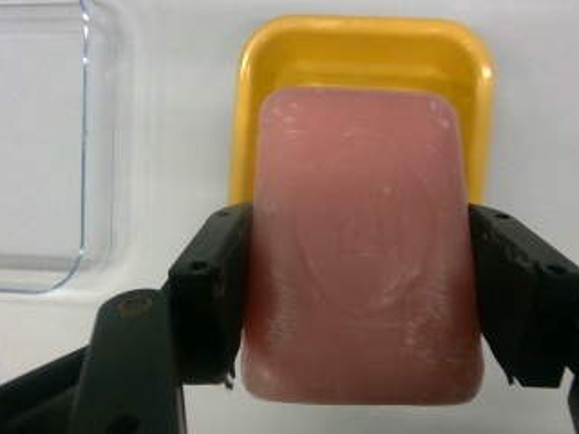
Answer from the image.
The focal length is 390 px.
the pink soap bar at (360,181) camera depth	8 cm
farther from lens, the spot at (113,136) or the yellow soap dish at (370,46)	the spot at (113,136)
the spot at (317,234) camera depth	8 cm
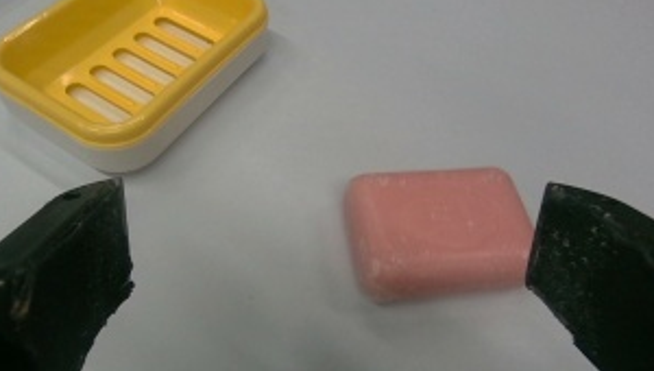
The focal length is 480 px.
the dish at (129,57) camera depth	25 cm
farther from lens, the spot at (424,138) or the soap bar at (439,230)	the spot at (424,138)
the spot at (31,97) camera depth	20 cm
